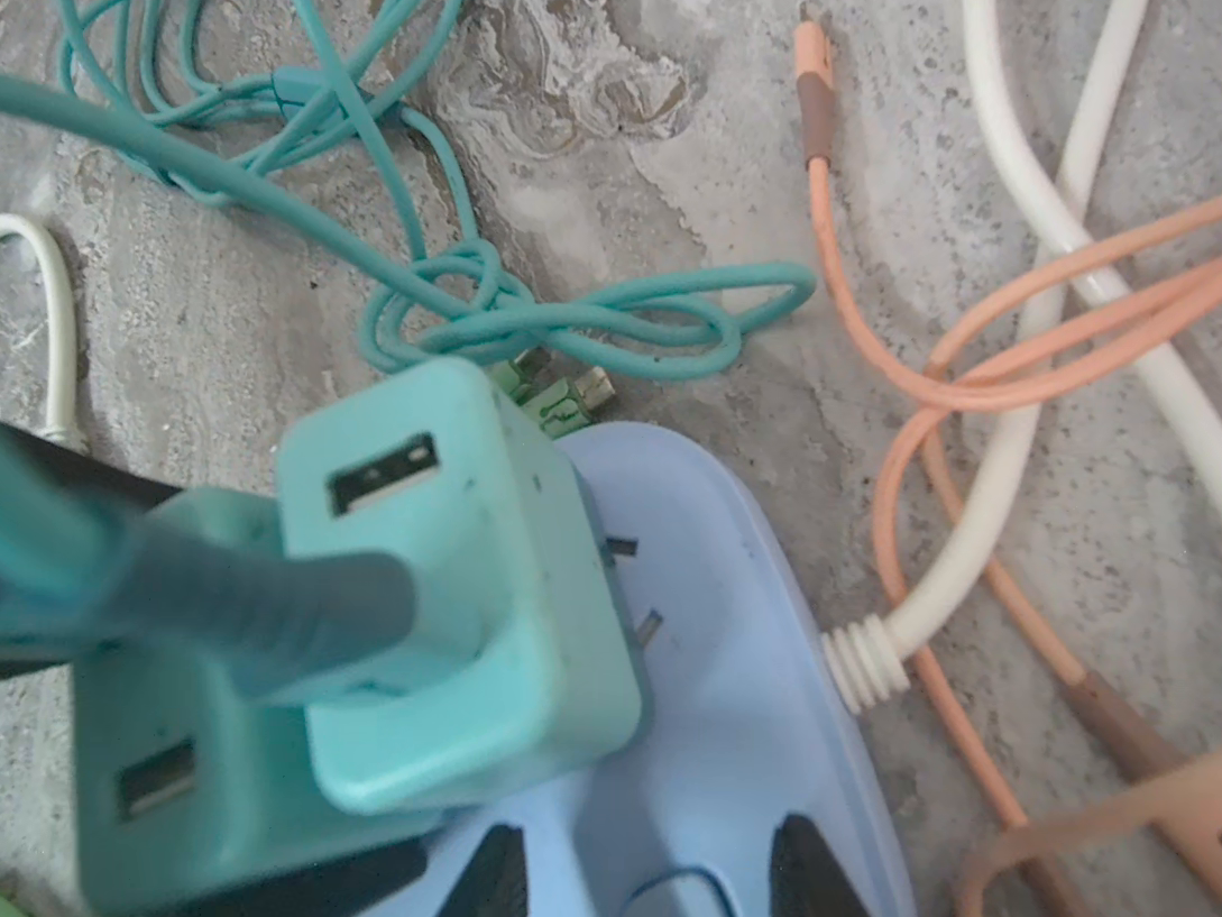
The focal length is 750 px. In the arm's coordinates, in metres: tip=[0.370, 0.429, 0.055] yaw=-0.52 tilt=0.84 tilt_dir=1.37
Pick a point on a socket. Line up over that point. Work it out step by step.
Socket: at (707, 614)
Where the gripper would land: (662, 848)
Offset right in the image: about 0.006 m
Offset up in the image: about 0.029 m
Image right, in the arm's axes = (cos(yaw), sin(yaw)) = (cos(-0.52), sin(-0.52)) = (0.868, -0.497)
Image up, in the arm's axes = (-sin(yaw), cos(yaw)) = (0.497, 0.868)
Move = offset right * image right + offset up * image up = 0.006 * (0.868, -0.497) + 0.029 * (0.497, 0.868) = (0.020, 0.022) m
New position = tip + move = (0.370, 0.429) + (0.020, 0.022) = (0.390, 0.451) m
Distance to move = sqrt(0.020^2 + 0.022^2) = 0.030 m
Lined up to begin with (within 0.02 m)? 0.030 >= 0.02, so no
